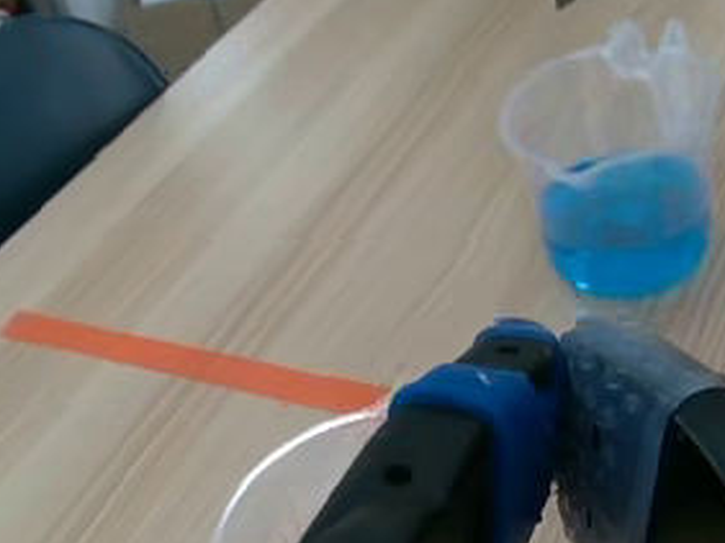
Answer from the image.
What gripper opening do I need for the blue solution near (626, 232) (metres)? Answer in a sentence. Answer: A grasp on the blue solution near (626, 232) requires a jaw opening of about 0.072 m.
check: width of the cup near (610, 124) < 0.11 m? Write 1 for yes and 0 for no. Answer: 1
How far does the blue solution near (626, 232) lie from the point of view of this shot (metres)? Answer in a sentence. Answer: The image puts the blue solution near (626, 232) at a depth of 0.425 m.
